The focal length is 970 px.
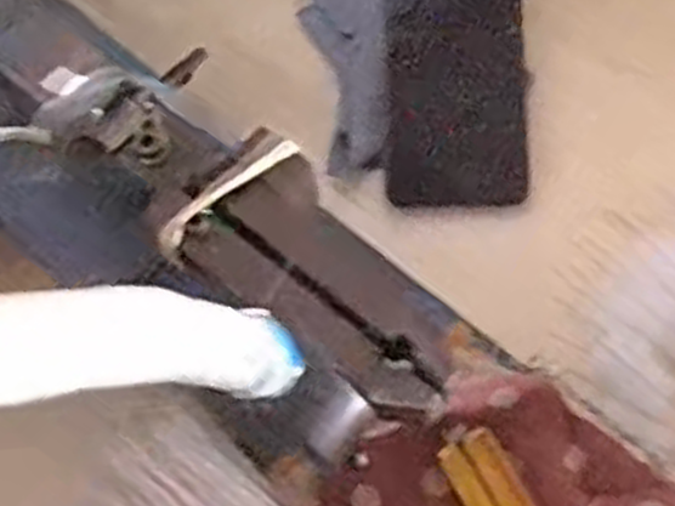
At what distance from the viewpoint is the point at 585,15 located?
0.556 metres

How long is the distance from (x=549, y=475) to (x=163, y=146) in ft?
0.650

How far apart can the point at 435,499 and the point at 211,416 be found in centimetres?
11.0

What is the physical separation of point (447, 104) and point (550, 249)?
0.096 metres

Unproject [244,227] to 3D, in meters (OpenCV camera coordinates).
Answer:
(-0.030, -0.010, 0.346)

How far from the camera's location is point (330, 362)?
31.9cm

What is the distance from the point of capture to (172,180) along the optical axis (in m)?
0.351

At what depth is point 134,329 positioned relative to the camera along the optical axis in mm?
272

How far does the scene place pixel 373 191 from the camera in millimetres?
523

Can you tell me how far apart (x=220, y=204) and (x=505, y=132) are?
22.1cm

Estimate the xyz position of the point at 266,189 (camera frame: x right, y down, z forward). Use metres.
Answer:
(-0.023, -0.023, 0.344)

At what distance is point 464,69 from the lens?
0.518m

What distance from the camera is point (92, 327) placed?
0.265 metres

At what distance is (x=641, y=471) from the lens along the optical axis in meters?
0.387

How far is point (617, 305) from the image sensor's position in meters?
0.460

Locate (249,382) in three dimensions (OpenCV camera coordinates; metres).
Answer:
(-0.023, 0.036, 0.295)
